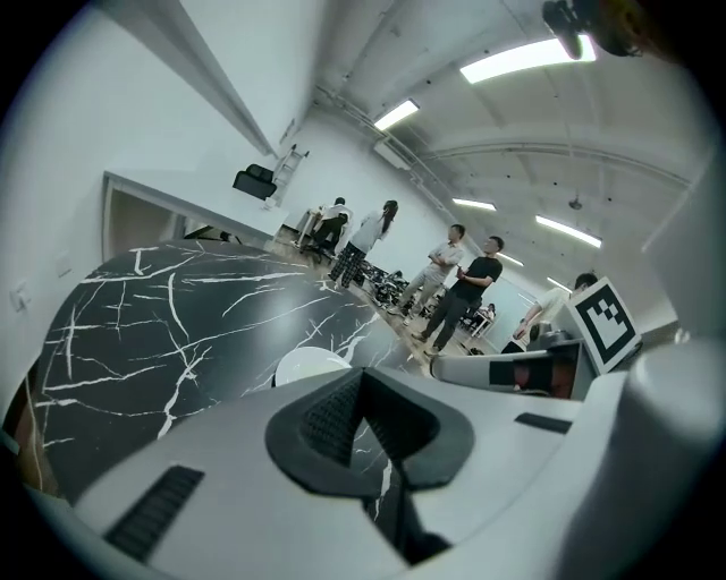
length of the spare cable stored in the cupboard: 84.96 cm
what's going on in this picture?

a fisheye view from a gripper looks over a round table into a bright white room where several people are standing around or sitting.

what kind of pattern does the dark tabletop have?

white marble-like veins

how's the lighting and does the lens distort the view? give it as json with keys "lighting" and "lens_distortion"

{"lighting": "bright overhead strip lights", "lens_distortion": true}

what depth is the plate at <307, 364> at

0.27 m

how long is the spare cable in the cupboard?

the spare cable is 84.96 cm long.

